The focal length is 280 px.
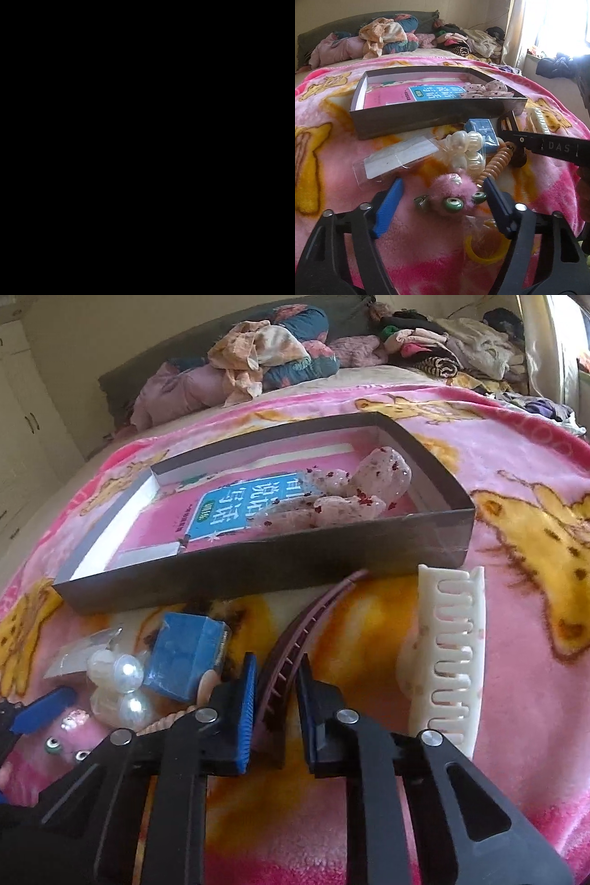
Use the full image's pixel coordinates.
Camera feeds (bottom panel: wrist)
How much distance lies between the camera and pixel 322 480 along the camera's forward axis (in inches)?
6.90

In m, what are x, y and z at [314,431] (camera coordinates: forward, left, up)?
(0.288, -0.026, 0.184)

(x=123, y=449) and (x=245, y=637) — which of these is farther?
(x=123, y=449)

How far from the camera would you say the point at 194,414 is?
0.991 metres

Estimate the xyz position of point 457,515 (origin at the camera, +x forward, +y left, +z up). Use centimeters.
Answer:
(11.6, -8.0, 3.6)

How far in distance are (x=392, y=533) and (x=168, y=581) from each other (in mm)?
126

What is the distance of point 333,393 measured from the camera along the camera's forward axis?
53.9 cm

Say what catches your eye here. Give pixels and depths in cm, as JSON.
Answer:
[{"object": "white comb", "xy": [451, 653], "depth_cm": 8.3}, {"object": "grey box", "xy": [260, 572], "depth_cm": 14.7}, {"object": "dark plum curved hair comb", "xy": [300, 631], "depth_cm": 11.8}]

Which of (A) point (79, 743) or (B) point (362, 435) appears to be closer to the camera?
(A) point (79, 743)

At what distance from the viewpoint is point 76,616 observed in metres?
0.193

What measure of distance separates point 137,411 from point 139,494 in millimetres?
1527

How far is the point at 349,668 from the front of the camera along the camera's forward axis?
0.409 feet

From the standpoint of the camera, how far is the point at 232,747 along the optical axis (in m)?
0.066

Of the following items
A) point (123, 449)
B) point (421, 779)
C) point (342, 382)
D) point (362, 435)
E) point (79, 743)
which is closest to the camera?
point (421, 779)

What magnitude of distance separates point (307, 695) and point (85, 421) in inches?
119.96

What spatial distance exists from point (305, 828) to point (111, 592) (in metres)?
0.182

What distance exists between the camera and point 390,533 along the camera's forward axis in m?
0.126

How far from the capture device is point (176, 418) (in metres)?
1.091
